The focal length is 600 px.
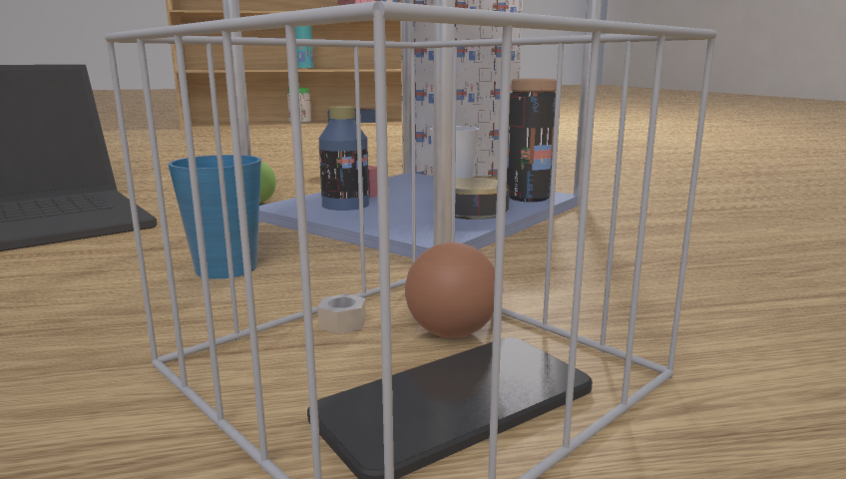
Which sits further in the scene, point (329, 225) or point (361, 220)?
point (329, 225)

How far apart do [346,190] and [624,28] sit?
1.674 ft

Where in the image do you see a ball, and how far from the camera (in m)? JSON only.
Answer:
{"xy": [451, 289], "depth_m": 0.389}

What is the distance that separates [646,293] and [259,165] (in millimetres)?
356

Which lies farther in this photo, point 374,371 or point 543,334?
point 543,334

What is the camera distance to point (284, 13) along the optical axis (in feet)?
0.65

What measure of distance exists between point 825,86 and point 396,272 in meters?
3.46

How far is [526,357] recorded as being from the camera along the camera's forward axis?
37.8cm

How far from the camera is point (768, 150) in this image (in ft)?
4.38

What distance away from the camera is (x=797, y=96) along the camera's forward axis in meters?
3.33

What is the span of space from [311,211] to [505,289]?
1.019 ft

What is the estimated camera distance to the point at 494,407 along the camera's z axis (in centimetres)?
24.3

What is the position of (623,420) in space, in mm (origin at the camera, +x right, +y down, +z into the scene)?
(108, 98, 325)

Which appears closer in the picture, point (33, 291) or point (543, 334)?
point (543, 334)

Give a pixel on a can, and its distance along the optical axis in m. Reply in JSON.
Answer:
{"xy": [477, 198], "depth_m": 0.678}

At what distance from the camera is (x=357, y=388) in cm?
34.2

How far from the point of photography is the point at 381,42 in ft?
0.55

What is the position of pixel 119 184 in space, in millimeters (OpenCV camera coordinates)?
(-495, -90, 977)

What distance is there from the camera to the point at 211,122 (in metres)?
1.96
